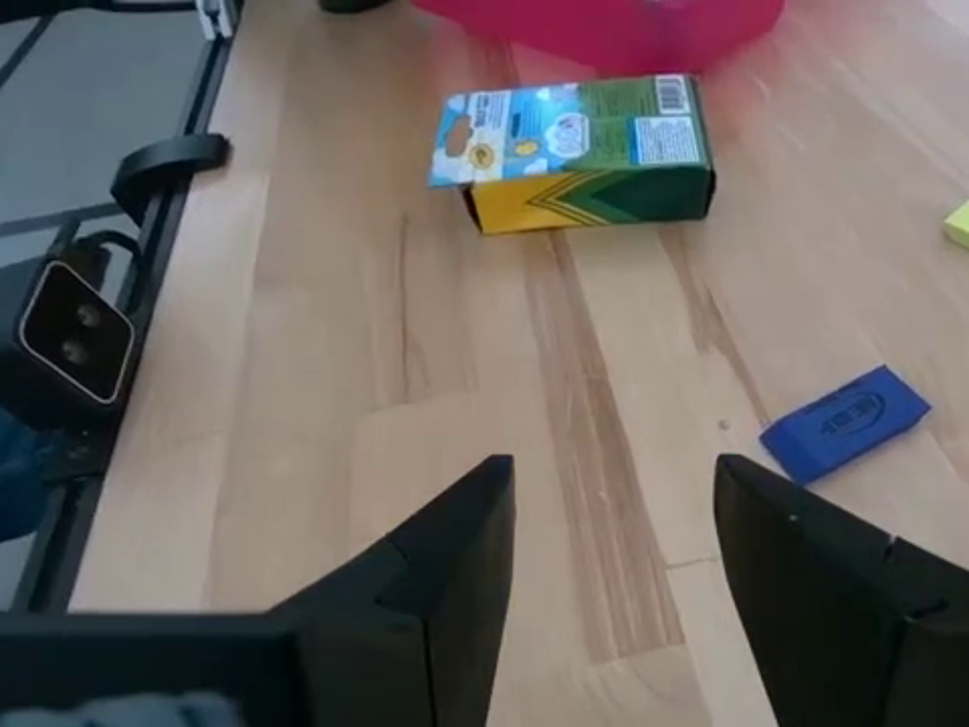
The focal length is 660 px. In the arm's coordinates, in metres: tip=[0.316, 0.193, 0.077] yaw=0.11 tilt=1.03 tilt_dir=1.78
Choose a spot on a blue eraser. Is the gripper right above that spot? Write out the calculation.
Blue eraser: pixel (844, 423)
Where the gripper would land: (639, 630)
Gap right in the image ≈ 0.069 m
Gap up in the image ≈ 0.059 m
Image right, in the arm's axes = (cos(yaw), sin(yaw)) = (cos(0.11), sin(0.11)) = (0.994, 0.110)
Image up, in the arm's axes = (-sin(yaw), cos(yaw)) = (-0.110, 0.994)
Move = gap right × image right + gap up × image up = 0.069 × (0.994, 0.110) + 0.059 × (-0.110, 0.994) = (0.062, 0.066) m
Target = tip + move = (0.316, 0.193) + (0.062, 0.066) = (0.378, 0.259) m
Distance to move = √(0.062² + 0.066²) = 0.091 m
Lined up (within 0.02 m)? 0.091 ≥ 0.02, so no
